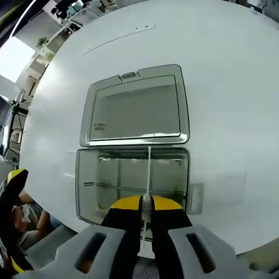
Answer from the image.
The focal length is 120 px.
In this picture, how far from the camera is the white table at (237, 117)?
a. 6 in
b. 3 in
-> a
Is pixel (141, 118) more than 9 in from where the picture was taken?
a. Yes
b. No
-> b
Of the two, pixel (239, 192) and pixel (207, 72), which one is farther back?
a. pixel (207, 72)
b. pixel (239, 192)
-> a
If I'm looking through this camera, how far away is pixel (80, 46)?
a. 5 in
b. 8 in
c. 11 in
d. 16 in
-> d
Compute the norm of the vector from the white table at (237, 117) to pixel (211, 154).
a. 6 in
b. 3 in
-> b
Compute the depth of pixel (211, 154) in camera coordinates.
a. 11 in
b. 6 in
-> b
